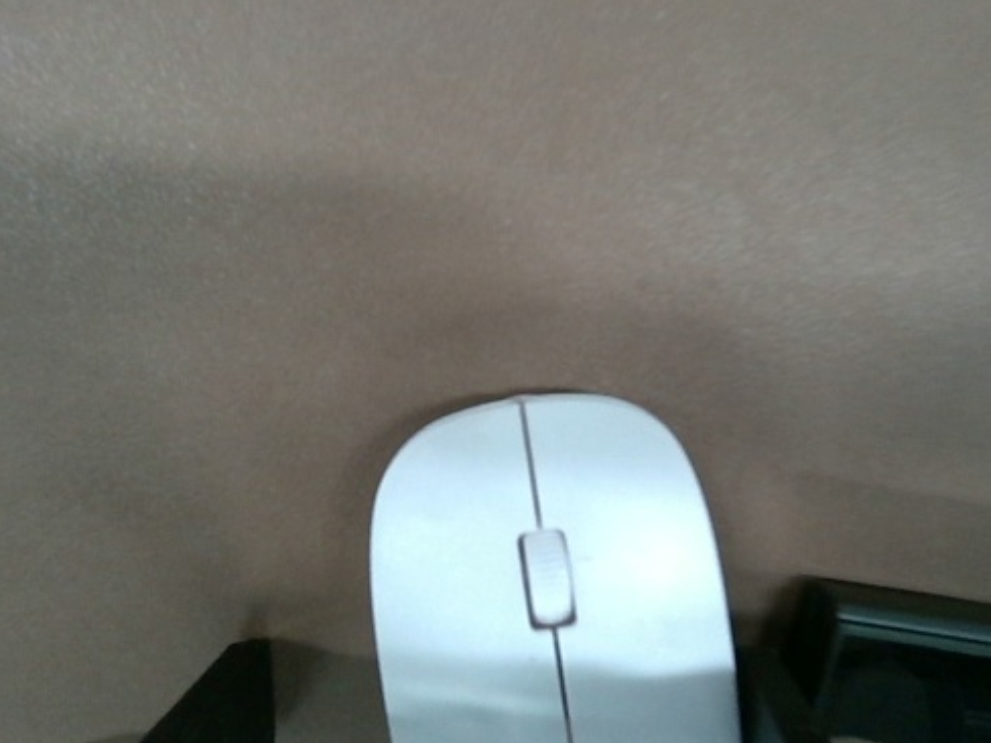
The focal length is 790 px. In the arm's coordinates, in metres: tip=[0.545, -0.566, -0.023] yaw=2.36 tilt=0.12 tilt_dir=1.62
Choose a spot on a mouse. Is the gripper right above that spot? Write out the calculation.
Mouse: pixel (547, 648)
Going straight down, the gripper lands at: (503, 689)
Error right in the image ≈ 0.007 m
Error up in the image ≈ 0.028 m
Image right, in the arm's axes = (cos(yaw), sin(yaw)) = (cos(2.36), sin(2.36)) = (-0.710, 0.704)
Image up, in the arm's axes = (-sin(yaw), cos(yaw)) = (-0.704, -0.710)
Move = error right * image right + error up * image up = 0.007 * (-0.710, 0.704) + 0.028 * (-0.704, -0.710) = (-0.025, -0.015) m
New position = tip + move = (0.545, -0.566) + (-0.025, -0.015) = (0.520, -0.581) m
Distance to move = sqrt((-0.025)^2 + (-0.015)^2) = 0.029 m
Lined up (within 0.02 m)? 0.029 >= 0.02, so no
